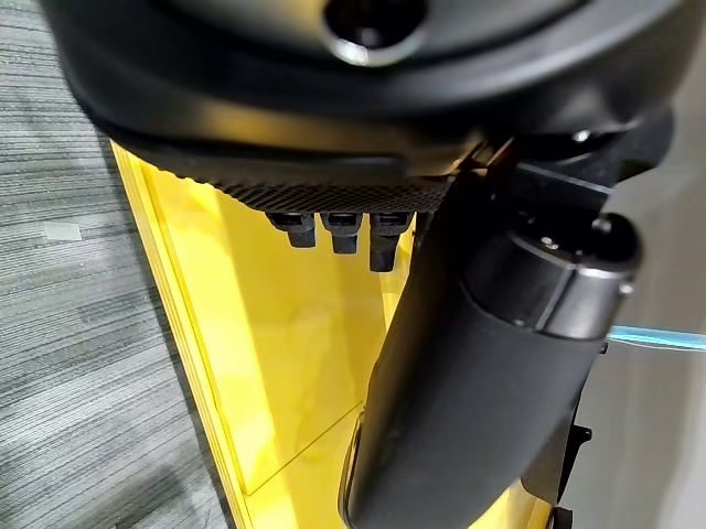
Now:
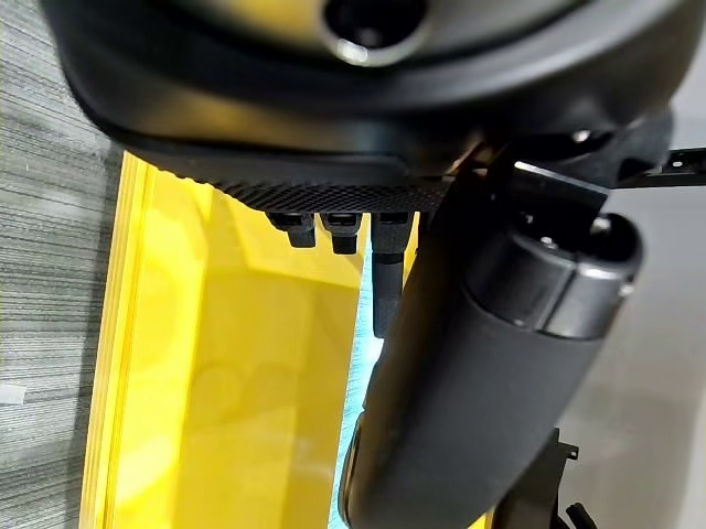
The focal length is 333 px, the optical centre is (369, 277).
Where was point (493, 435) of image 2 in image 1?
on the gripper
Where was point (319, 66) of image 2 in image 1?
on the gripper
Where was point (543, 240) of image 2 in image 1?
on the gripper
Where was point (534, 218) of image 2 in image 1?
on the gripper
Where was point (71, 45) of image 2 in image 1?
on the gripper
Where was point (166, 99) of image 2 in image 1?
on the gripper
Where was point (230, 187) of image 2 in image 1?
on the gripper
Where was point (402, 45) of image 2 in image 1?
on the gripper
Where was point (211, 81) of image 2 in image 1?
on the gripper
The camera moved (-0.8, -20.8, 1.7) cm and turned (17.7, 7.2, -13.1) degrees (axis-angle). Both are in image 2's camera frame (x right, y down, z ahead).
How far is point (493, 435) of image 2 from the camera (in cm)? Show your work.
In image 1: it moves with the camera, so can't triangulate
Estimated depth ≈ 6.3 cm
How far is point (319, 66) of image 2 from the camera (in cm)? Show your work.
In image 1: it moves with the camera, so can't triangulate
Estimated depth ≈ 4.6 cm
